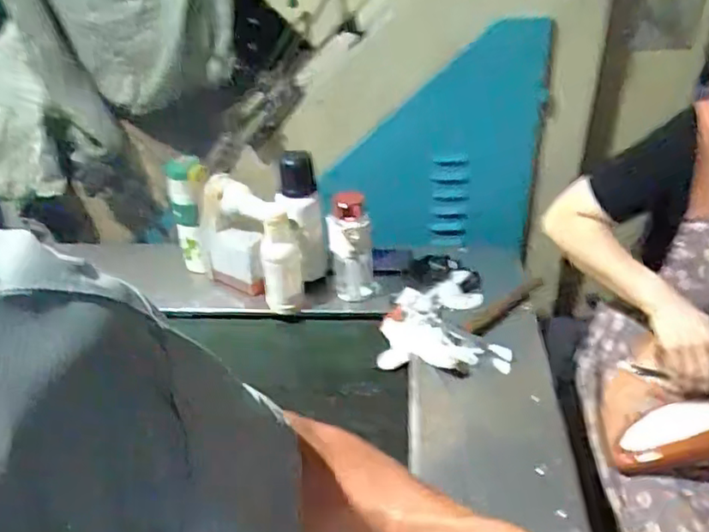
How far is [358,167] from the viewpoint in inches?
56.75

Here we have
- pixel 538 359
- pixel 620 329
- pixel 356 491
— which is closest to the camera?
pixel 356 491

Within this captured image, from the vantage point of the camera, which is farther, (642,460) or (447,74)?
(447,74)

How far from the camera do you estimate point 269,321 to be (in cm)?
108.4

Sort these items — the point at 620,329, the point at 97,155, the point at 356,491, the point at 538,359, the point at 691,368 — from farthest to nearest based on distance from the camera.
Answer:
the point at 97,155
the point at 620,329
the point at 538,359
the point at 691,368
the point at 356,491

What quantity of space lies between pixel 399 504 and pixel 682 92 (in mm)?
1321

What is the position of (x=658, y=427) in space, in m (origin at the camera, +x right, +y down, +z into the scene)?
(0.447, 0.238, 0.916)

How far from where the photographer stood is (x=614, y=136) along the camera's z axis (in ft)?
4.82

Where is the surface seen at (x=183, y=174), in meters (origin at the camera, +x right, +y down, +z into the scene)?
(-0.301, -0.160, 1.067)

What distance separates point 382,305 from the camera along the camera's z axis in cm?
107.5

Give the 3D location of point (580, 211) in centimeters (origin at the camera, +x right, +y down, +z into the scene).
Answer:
(37.9, -9.1, 104.0)

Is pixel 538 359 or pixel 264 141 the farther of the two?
pixel 264 141

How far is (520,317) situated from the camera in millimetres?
1038

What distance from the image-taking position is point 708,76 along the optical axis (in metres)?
1.33

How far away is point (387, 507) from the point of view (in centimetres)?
39.9

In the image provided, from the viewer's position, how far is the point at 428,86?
3.954 feet

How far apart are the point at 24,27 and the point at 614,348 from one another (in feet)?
4.34

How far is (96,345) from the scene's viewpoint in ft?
0.70

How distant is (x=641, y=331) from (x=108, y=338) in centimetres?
101.8

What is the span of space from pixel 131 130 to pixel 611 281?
1.06 m

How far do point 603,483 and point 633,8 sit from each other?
911 mm

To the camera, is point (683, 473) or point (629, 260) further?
point (629, 260)

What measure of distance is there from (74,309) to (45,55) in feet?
4.33
